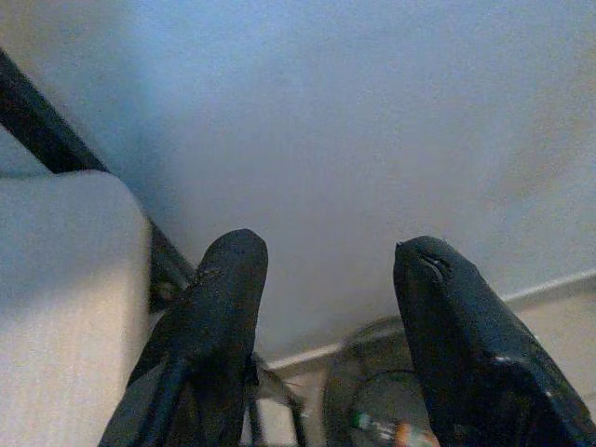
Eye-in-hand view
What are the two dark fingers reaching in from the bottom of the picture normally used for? Gripping and picking up objects.
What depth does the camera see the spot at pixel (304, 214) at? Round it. 40 centimeters
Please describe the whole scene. Two dark gripper fingers reach up from the bottom of the view in front of a plain, pale wall. A pale surface with a rounded corner is on the left, next to a dark diagonal bar. Low down between the fingers is a dark, rounded thing with a few small coloured items in it, and the picture is rather blurry.
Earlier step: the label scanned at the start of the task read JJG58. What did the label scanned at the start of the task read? The label read JJG58.
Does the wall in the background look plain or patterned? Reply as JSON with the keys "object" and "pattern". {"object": "wall", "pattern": "plain"}
